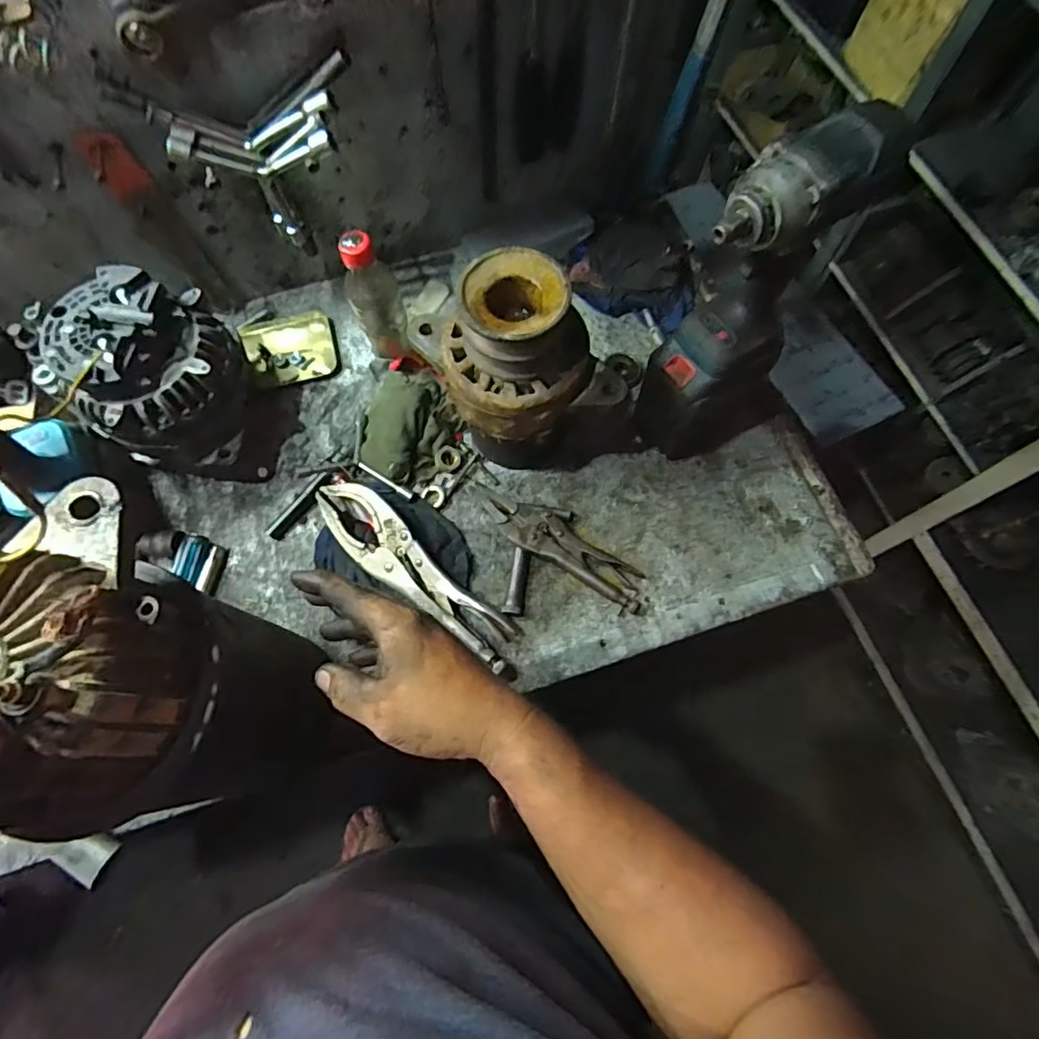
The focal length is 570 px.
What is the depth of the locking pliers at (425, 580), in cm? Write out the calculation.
Opposite edges: (321, 487), (513, 676)
Actual span across the view ≈ 27.6 cm
Span in the image = √((513 - 321)² + (676 - 487)²) = 269 px
Depth = focal length · actual span / span in the image = 570 · 27.6 / 269 = 58.5 cm
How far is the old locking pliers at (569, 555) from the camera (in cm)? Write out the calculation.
Opposite edges: (474, 490), (638, 586)
Actual span across the view ≈ 20.3 cm
Span in the image = √((638 - 474)² + (586 - 490)²) = 190 px
Depth = focal length · actual span / span in the image = 570 · 20.3 / 190 = 60.9 cm
